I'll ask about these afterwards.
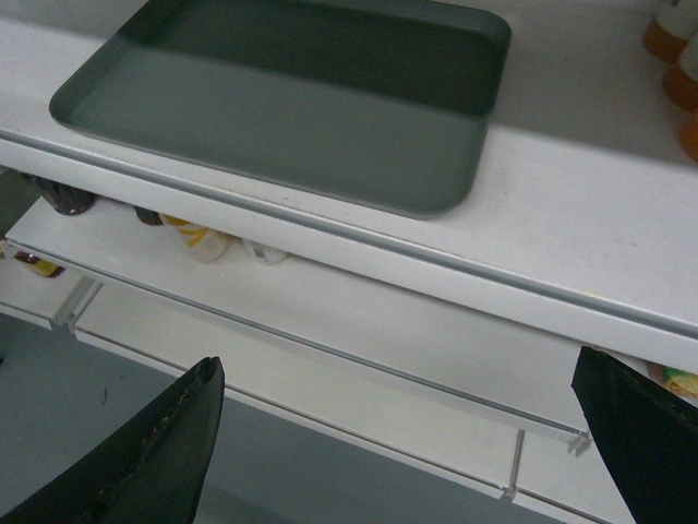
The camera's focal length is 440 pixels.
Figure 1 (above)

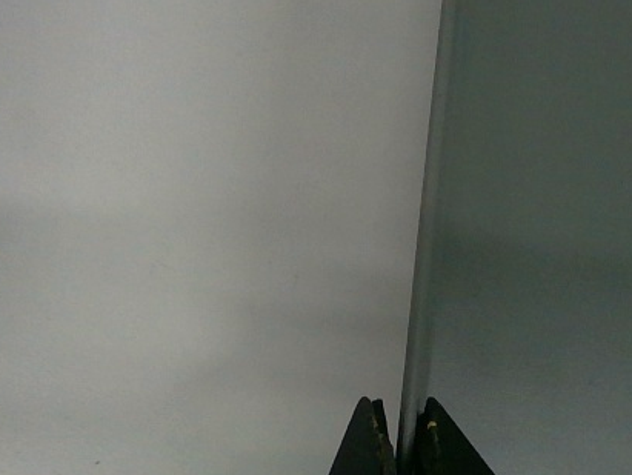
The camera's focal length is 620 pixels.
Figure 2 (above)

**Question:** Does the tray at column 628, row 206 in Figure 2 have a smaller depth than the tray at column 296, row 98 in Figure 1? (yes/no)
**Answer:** Yes

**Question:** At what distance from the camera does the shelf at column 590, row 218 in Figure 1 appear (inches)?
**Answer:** 12.3

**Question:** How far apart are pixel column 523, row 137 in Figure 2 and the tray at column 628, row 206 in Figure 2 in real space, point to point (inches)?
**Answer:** 1.0

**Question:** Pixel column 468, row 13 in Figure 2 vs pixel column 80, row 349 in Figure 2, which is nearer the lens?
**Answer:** pixel column 468, row 13 in Figure 2

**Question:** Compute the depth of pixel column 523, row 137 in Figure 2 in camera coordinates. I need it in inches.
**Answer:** 4.7

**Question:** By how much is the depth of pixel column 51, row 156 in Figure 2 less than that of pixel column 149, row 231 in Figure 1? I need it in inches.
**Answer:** 18.7

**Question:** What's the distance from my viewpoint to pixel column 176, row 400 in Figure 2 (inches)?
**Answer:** 7.2

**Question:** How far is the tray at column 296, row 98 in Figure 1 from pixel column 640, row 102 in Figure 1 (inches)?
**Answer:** 11.8

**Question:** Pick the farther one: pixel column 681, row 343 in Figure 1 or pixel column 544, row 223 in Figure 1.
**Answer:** pixel column 544, row 223 in Figure 1

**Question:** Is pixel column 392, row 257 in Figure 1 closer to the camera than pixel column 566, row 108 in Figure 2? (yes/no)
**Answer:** No

